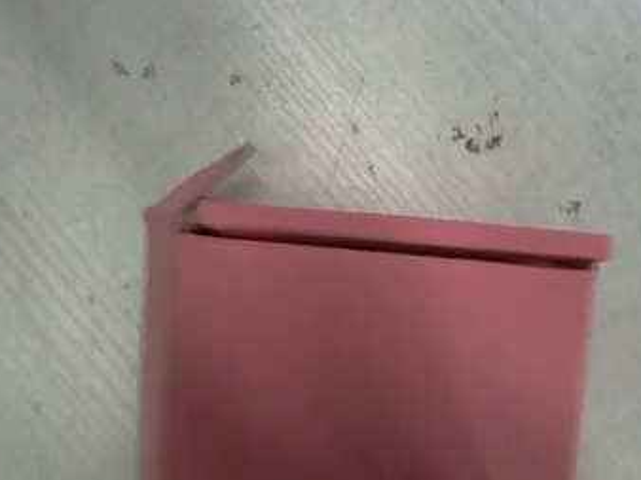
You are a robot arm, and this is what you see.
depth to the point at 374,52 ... 16.6 cm.
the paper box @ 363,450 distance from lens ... 14.3 cm.
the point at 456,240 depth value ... 15.7 cm.
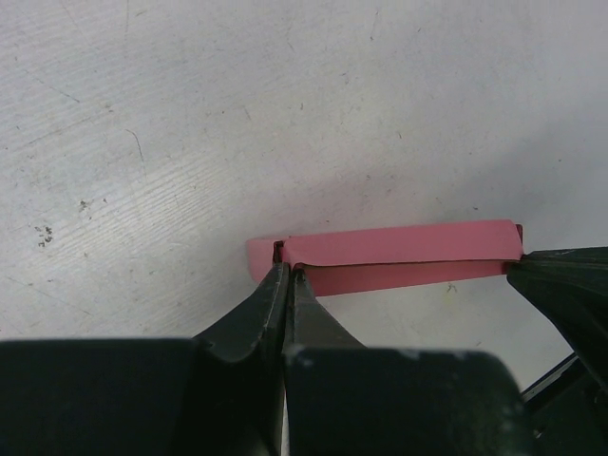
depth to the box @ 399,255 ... 16.9 cm.
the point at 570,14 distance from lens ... 29.0 cm.
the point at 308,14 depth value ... 24.0 cm.
